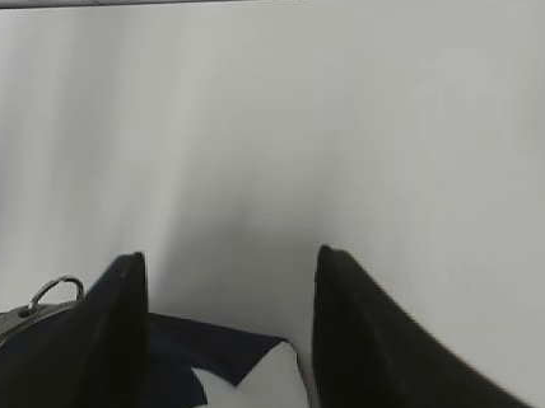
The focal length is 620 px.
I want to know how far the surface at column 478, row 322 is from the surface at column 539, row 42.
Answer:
14.4 centimetres
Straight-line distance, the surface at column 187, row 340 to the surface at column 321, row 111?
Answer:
16.1 centimetres
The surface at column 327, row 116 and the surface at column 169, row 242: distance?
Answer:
14.7 centimetres
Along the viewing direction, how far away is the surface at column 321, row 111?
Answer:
38.9 centimetres
